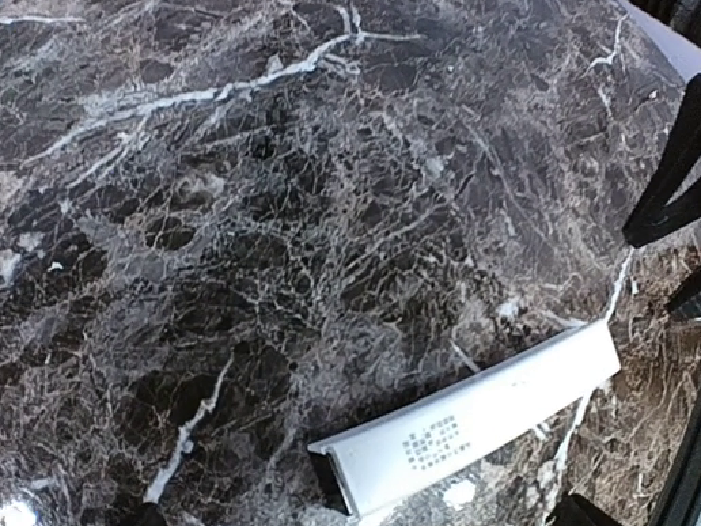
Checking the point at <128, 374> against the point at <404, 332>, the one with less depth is the point at <128, 374>.
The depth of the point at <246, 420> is 16 cm.
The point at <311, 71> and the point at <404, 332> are 14 cm apart.
